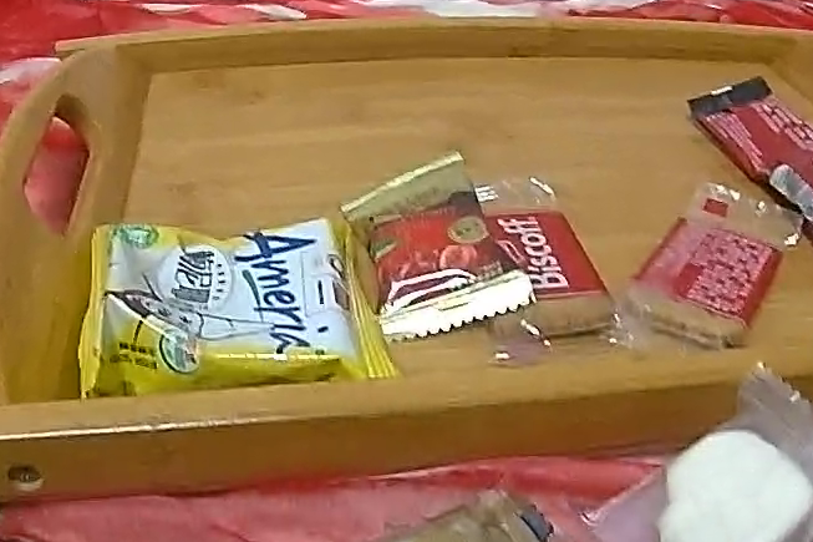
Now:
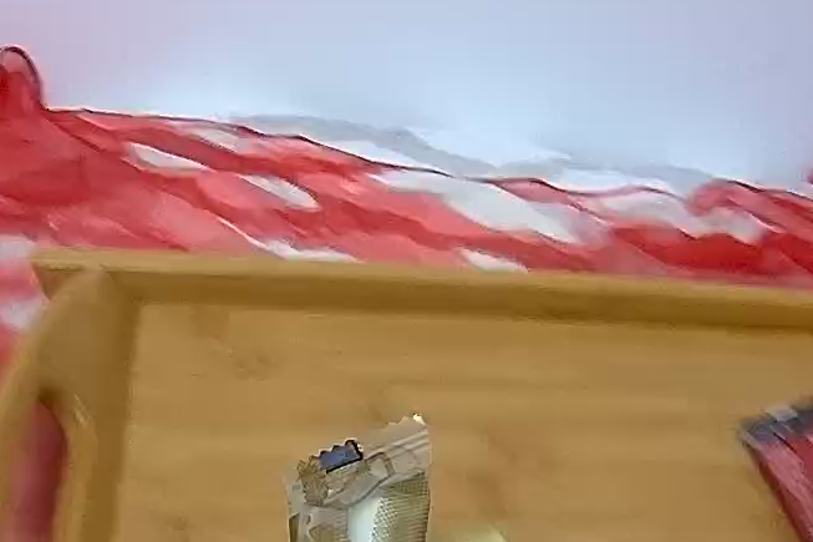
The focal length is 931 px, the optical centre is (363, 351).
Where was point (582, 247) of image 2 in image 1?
[547, 26]
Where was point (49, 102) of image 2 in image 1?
out of view
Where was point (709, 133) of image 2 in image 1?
out of view
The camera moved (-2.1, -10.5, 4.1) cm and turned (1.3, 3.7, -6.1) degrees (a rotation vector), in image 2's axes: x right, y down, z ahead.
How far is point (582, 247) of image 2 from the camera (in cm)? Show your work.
In image 1: (547, 26)
Lens distortion: too large to triangulate
Depth ≈ 44.8 cm
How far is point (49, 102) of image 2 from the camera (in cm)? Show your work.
In image 1: out of view, so can't triangulate
Depth ≈ 56.5 cm
